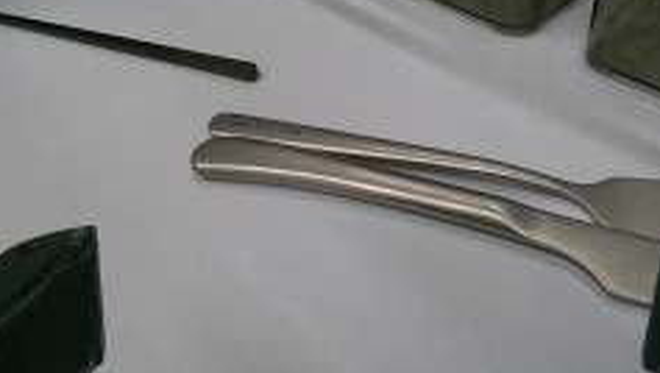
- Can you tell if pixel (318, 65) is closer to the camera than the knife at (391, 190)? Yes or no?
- no
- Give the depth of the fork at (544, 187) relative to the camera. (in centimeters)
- It's roughly 18.3 centimeters from the lens.
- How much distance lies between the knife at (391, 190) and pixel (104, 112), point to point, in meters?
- Somewhere around 0.126 meters.
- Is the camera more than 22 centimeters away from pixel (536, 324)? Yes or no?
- no
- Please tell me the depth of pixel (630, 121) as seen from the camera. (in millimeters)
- The camera is 199 millimeters from pixel (630, 121).
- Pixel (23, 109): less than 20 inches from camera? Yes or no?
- yes
